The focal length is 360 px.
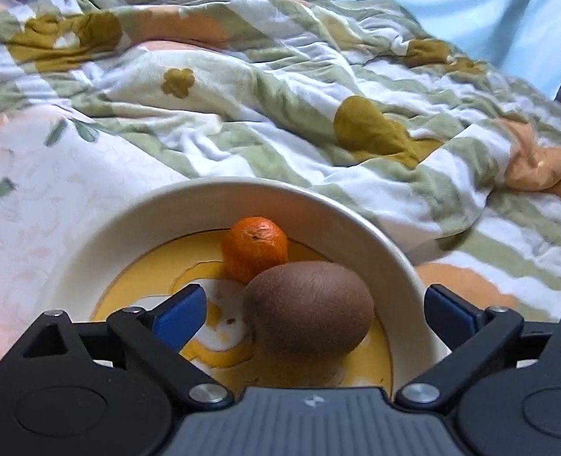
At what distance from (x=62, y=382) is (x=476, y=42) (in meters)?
1.36

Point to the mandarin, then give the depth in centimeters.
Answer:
(255, 246), 18.0 centimeters

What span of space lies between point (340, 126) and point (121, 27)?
599 mm

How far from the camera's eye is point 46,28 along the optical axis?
2.203 feet

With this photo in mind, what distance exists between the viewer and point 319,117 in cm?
55.6

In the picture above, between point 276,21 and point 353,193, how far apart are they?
0.49 metres

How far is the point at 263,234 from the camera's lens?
18.3cm

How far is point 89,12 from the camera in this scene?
2.412 ft

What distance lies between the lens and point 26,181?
0.776ft

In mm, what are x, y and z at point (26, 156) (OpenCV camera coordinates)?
(-222, -57, 253)

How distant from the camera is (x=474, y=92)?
687 millimetres

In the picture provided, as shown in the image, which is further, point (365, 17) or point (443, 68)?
point (365, 17)

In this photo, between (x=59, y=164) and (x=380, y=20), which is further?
(x=380, y=20)

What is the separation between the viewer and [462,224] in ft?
1.49

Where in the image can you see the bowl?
[123,220]

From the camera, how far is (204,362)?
0.17 m

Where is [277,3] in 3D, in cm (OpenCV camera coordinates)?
(-1.6, -49.6, 69.4)

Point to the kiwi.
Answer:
(308, 309)

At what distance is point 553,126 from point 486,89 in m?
0.21
